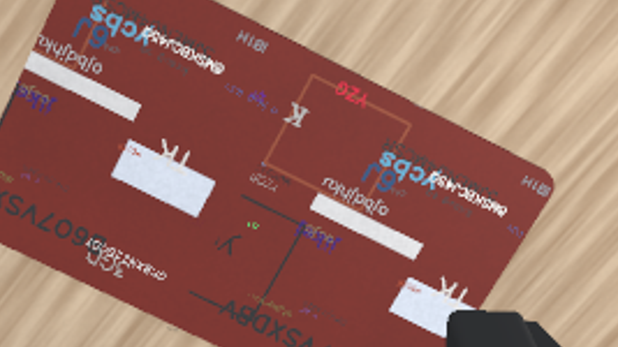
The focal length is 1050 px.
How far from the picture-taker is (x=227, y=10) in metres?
0.16

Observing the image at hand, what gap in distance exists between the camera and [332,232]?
177 millimetres

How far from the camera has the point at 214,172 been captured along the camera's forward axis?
174 millimetres

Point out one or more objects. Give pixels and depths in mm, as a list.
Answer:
- card (248, 188): 175 mm

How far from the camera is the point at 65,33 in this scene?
0.17 m
